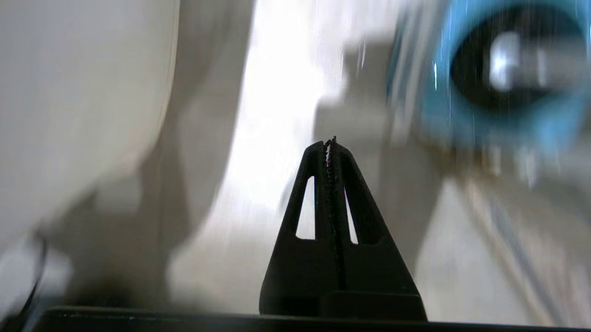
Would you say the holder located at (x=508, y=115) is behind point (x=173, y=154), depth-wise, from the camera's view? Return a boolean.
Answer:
false
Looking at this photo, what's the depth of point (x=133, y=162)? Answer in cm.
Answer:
40.1
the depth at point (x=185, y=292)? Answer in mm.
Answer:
480
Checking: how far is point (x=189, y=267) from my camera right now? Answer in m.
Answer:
0.463
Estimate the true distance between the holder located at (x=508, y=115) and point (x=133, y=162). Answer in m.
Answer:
0.417
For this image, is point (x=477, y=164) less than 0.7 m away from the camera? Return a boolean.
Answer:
true
